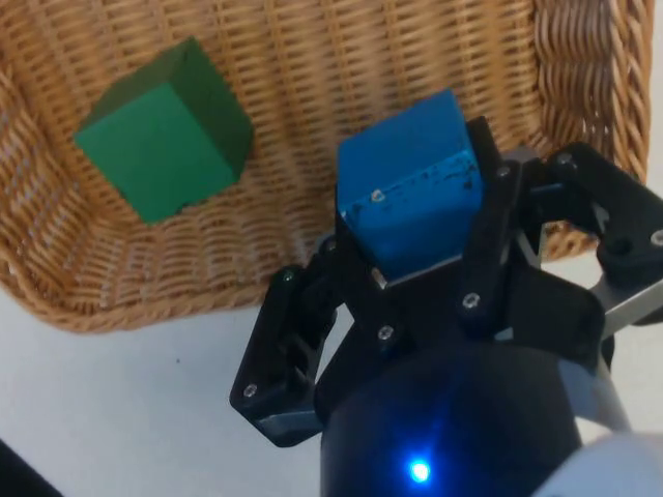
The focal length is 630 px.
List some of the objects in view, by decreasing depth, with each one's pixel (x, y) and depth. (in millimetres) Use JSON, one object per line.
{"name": "brown wicker basket", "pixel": [310, 75], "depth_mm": 293}
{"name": "green cube", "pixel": [170, 135], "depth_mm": 256}

